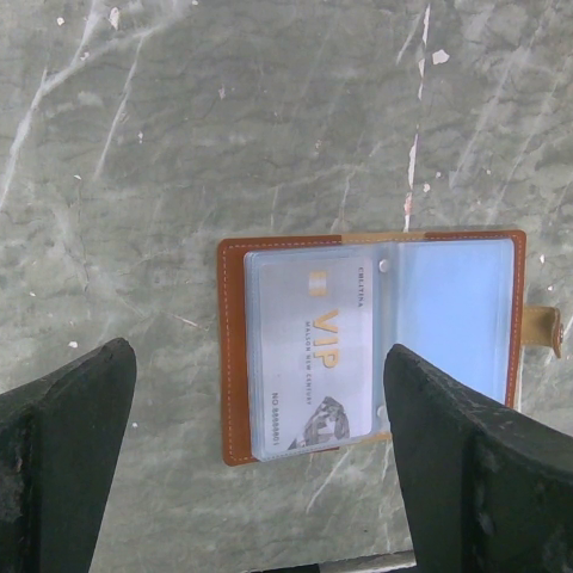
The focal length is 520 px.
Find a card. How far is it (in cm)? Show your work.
Position in the image: (316, 309)
Edge pixels: (312, 257), (312, 447)
Size in the image = 447 − 257 = 190 px
Actual size ≈ 8.7 cm
Distance from the camera = focal length × actual size / size in the image = 520 × 8.7 / 190 = 23.8 cm
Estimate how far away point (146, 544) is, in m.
0.237
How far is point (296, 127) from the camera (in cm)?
22.6
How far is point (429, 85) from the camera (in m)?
0.240
